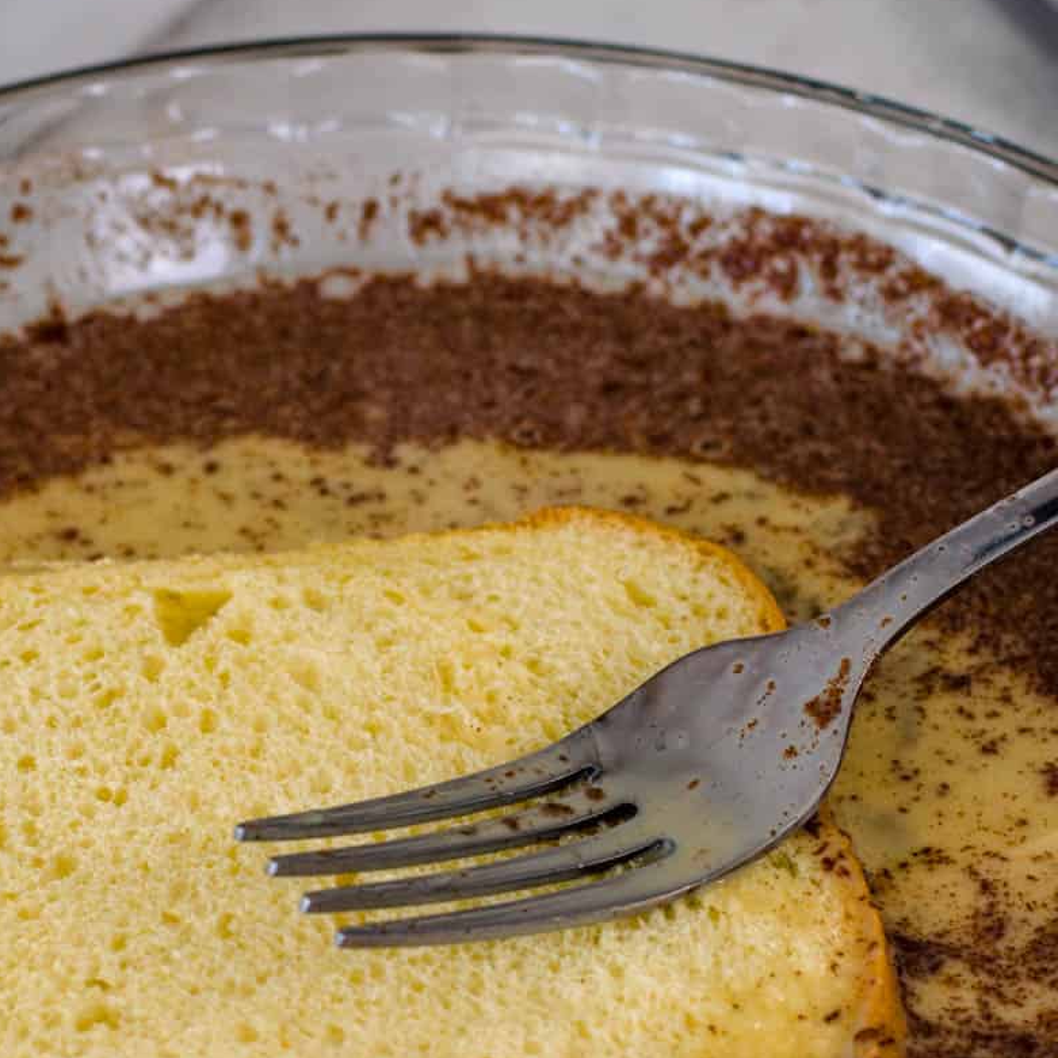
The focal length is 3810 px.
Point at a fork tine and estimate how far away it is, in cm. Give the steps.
Pixel: (454, 841)
Edges: (268, 870), (630, 808)
Apparent span = √((630 − 268)² + (870 − 808)²) = 367 px
Real span ≈ 3.9 cm
Distance = focal length × real span ÷ apparent span = 3810 × 3.9 ÷ 367 = 40.5 cm
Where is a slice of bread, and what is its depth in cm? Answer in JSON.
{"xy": [167, 942], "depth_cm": 40.4}
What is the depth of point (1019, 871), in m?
0.412
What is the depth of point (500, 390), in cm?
48.0
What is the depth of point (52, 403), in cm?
48.2
